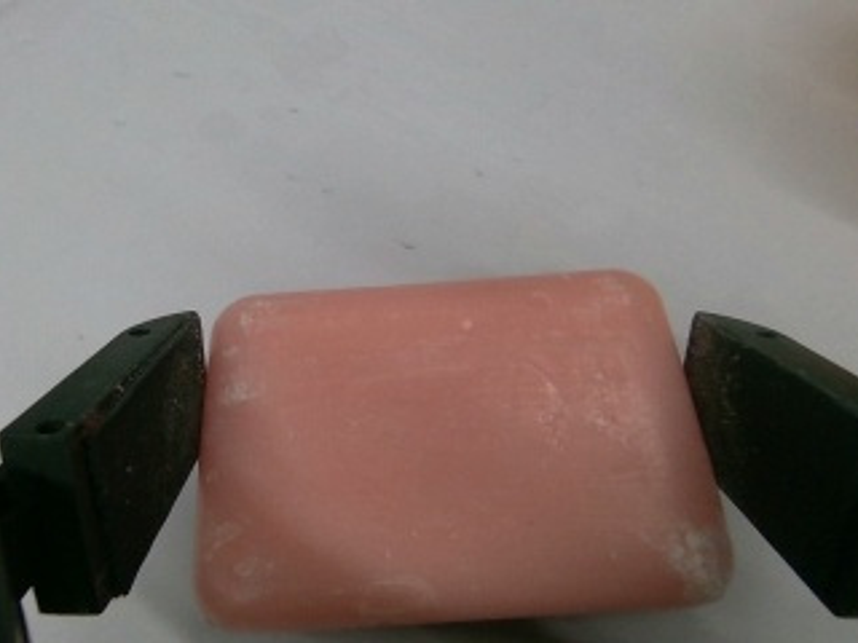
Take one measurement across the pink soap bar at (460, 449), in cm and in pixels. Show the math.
Physical size ≈ 6.7 cm
Endpoints: (203, 466), (698, 435)
Size in pixels = sqrt((698 - 203)^2 + (466 - 435)^2) = 496 px
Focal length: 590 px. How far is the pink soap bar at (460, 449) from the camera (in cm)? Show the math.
Distance from the camera = focal length * physical size / size in pixels = 590 * 6.7 / 496 = 8.0 cm
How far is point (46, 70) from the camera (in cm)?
16.9
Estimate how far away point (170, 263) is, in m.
0.14
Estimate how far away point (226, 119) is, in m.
0.16
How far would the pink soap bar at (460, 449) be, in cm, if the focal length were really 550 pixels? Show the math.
Distance from the camera = focal length * physical size / size in pixels = 550 * 6.7 / 496 = 7.4 cm
